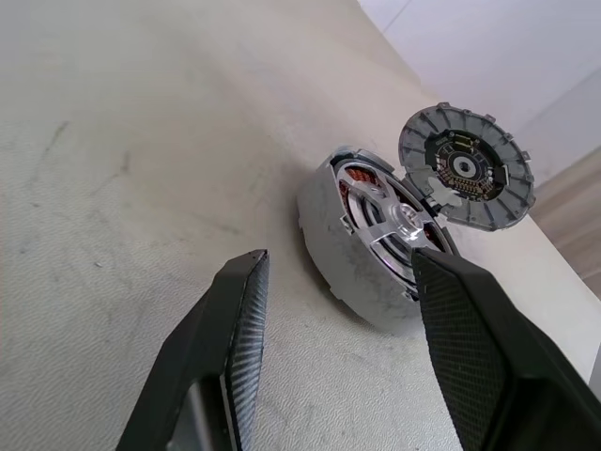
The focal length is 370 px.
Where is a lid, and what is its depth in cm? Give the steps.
Location: (466, 164)
Endpoints: (415, 114), (520, 219)
Size in the image = √((520 - 415)² + (219 - 114)²) = 148 px
Physical size ≈ 8.2 cm
Distance = focal length × physical size / size in the image = 370 × 8.2 / 148 = 20.5 cm
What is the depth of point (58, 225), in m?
0.10
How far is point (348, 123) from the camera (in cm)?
28.9
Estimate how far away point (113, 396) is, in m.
0.08
